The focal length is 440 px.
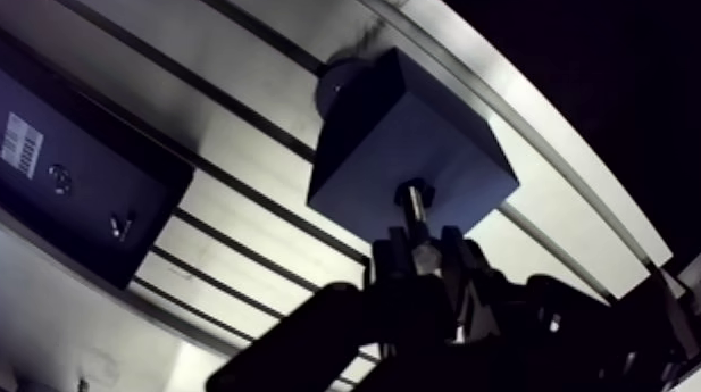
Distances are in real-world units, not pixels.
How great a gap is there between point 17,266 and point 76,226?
12.1 centimetres

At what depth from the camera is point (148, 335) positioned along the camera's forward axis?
0.38 m

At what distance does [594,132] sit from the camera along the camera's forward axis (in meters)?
1.26

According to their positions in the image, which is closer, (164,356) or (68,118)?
(68,118)

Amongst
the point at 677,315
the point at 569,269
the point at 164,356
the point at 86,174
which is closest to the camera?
the point at 86,174

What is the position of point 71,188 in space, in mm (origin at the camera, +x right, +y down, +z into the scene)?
(-214, -7, 285)

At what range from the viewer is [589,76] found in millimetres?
1157

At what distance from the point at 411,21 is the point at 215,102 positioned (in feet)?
0.42

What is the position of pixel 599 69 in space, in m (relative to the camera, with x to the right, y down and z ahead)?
(0.762, -0.388, 1.138)

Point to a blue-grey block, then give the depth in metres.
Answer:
[407, 148], 0.190 metres

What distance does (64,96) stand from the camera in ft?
0.77

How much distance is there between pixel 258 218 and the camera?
0.30 m

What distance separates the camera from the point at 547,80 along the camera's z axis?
1.18m

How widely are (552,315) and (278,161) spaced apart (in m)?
0.20

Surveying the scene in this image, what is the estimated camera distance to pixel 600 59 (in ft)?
3.67

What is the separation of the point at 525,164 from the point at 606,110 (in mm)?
1208

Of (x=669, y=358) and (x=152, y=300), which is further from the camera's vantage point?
(x=152, y=300)

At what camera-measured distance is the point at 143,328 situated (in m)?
0.38
